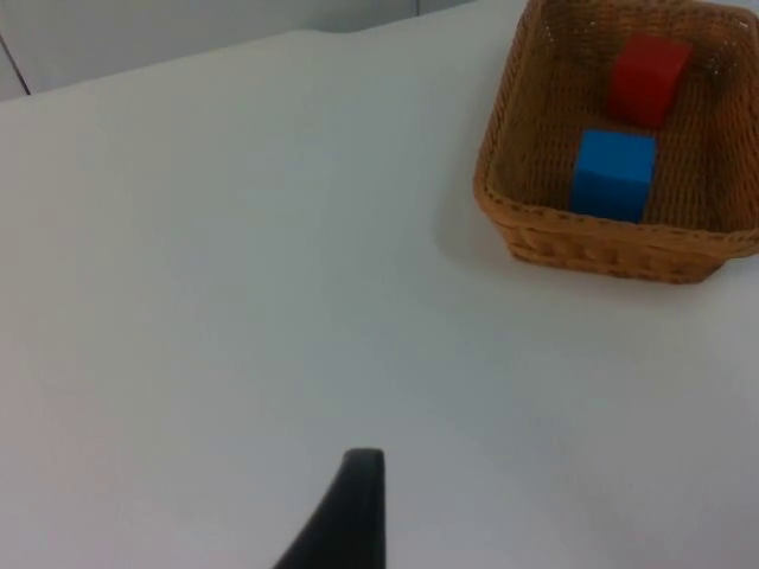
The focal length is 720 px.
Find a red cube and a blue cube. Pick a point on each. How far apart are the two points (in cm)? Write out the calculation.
Red cube: at (649, 65), depth ≈ 56.1 cm
Blue cube: at (614, 160), depth ≈ 49.2 cm
Difference across the image ≈ 9.8 cm
Depth difference = 56.1 − 49.2 = 6.9 cm
Straight-line distance = √(difference across the image² + depth difference²) = √(9.8² + 6.9²) = 12.0 cm
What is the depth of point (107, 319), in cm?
50.5
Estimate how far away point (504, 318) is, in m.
0.492
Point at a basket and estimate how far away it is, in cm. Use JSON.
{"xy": [554, 71], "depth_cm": 64.3}
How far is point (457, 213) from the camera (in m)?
0.558
